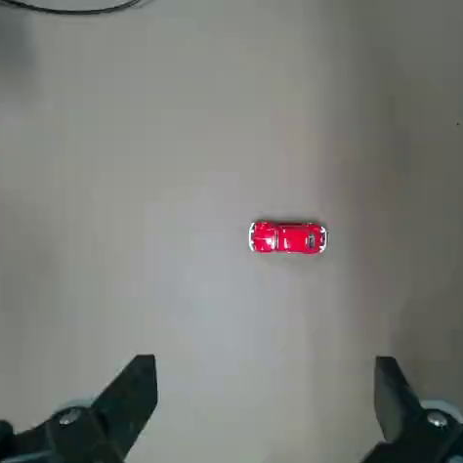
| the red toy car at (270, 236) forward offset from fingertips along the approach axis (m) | 0.408 |
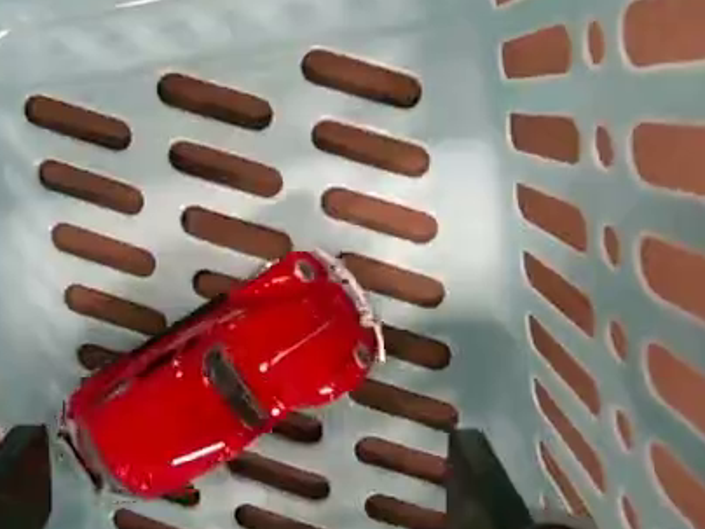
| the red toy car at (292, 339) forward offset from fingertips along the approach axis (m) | 0.048 |
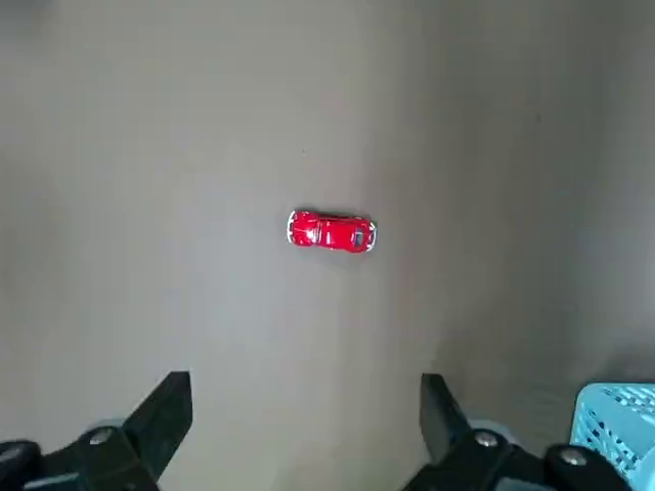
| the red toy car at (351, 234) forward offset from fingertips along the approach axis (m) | 0.357 |
